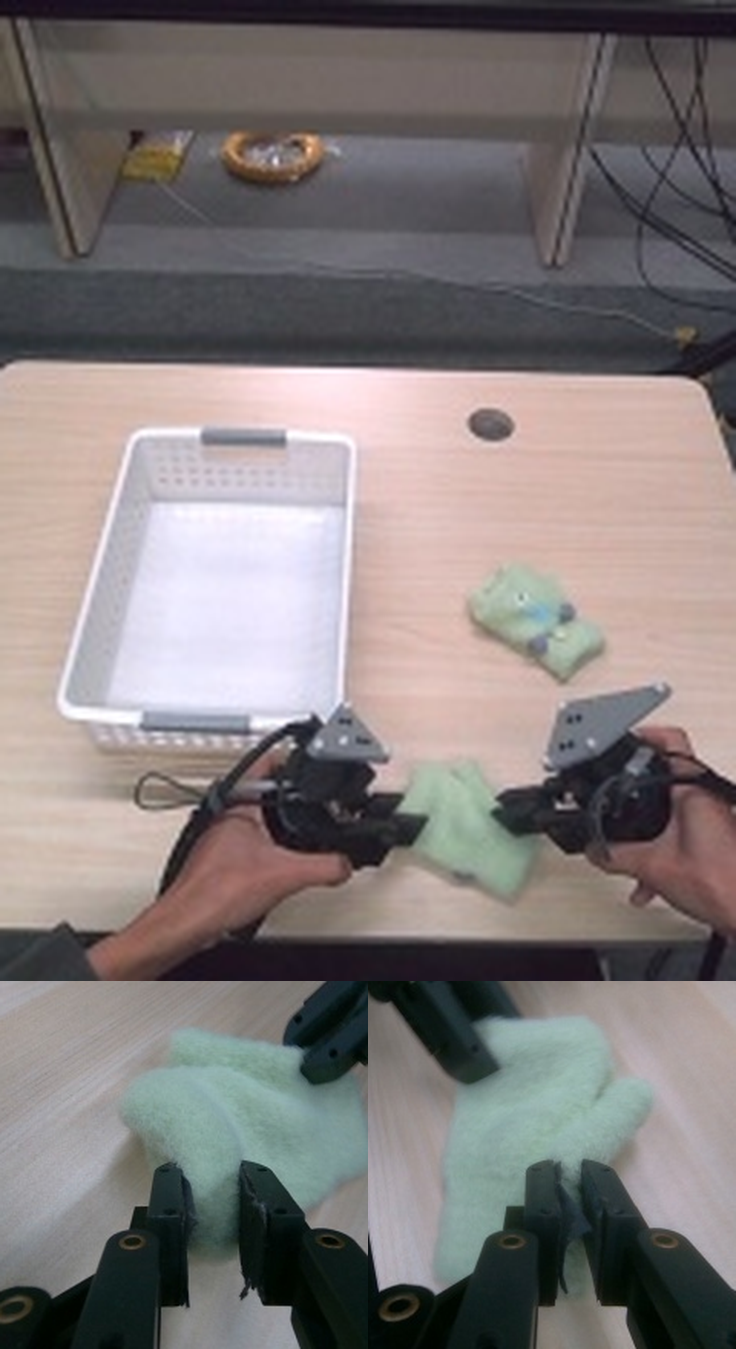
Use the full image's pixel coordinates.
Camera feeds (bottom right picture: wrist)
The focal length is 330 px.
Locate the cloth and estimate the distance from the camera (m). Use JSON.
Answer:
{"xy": [534, 1119], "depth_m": 0.114}

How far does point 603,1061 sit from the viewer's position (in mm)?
128

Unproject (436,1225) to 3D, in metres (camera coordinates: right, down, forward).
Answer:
(-0.049, 0.026, 0.138)

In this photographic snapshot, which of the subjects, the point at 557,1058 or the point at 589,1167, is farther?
the point at 557,1058

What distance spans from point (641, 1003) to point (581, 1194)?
4.92 inches

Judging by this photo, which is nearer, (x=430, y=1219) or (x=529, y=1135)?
(x=529, y=1135)

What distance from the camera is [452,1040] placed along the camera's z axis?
0.121 m

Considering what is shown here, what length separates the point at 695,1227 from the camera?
0.130 meters

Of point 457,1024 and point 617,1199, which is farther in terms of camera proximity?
point 457,1024

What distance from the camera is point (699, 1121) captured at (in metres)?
0.147

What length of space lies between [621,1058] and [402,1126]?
0.364 ft

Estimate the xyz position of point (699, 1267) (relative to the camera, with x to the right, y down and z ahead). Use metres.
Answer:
(0.027, 0.019, 0.062)

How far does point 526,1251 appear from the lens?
65 millimetres

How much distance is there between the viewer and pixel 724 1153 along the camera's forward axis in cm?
14.1

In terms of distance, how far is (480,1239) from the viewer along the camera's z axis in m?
0.108

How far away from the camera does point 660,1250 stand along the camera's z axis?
0.067 meters

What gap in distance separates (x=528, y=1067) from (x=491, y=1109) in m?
0.021

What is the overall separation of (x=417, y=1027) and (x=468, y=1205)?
0.234ft
